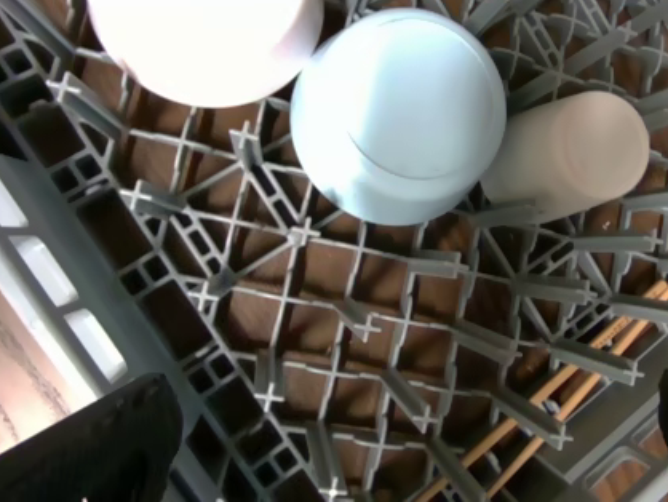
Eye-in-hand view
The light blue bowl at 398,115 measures 100mm across.
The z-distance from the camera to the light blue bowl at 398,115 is 252mm.
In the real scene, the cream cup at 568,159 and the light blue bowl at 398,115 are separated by 89mm, point to point.
